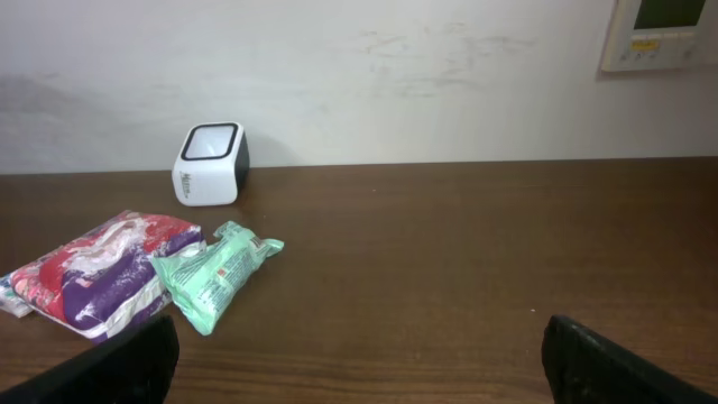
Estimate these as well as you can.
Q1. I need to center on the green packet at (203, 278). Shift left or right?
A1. Left

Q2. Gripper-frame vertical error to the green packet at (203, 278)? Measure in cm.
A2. Down 12.5 cm

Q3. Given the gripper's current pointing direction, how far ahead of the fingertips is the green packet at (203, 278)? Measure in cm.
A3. 19.0 cm

